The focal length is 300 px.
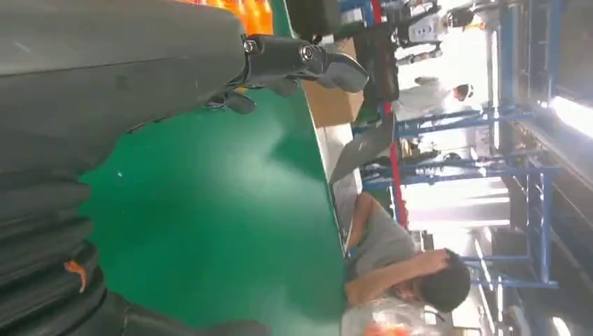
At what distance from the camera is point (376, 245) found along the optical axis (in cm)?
115.1

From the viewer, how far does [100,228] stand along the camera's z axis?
294 mm

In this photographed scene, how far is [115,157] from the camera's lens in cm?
32.0

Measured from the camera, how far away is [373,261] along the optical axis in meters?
1.103
